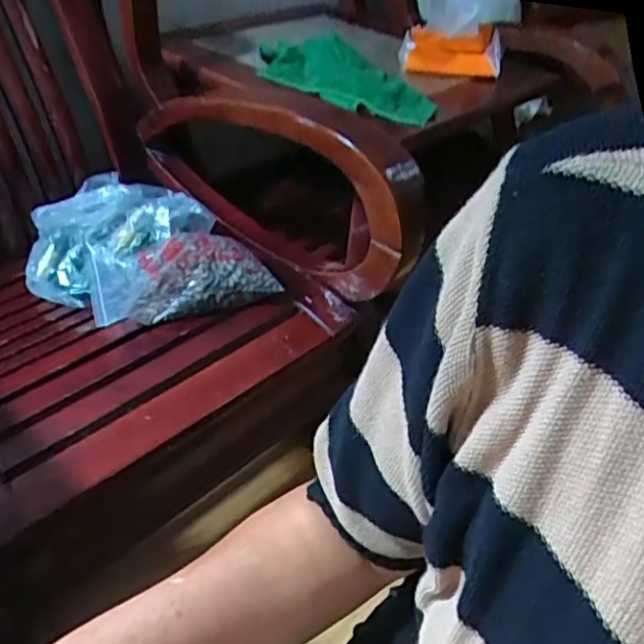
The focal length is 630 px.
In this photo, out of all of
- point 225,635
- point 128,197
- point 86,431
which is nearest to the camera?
point 225,635

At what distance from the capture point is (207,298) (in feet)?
2.58

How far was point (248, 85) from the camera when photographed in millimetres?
851

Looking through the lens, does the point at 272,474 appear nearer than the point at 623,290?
No

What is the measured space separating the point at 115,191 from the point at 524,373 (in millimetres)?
808

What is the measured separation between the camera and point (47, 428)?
659 mm

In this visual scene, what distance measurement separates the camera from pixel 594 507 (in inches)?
8.37

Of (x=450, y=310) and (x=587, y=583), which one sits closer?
(x=587, y=583)

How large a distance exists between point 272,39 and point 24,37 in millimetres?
647

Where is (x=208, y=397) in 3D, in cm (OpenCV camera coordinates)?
(-12.8, 8.5, 70.9)

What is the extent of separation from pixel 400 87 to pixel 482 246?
2.365 ft

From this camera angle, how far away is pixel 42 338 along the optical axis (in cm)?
80.5

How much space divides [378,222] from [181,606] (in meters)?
0.49

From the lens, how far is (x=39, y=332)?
82.1 cm

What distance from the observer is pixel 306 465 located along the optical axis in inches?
39.28

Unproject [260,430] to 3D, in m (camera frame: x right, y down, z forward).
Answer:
(-0.082, 0.143, 0.834)

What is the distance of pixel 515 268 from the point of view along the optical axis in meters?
0.23

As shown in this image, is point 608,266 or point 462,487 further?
point 462,487

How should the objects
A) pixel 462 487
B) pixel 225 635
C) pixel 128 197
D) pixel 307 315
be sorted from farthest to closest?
pixel 128 197 → pixel 307 315 → pixel 225 635 → pixel 462 487

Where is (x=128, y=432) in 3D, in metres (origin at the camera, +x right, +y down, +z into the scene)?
(-0.204, 0.116, 0.665)

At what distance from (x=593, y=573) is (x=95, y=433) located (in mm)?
552

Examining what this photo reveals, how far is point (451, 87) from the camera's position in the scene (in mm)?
924

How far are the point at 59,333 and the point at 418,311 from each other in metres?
0.65
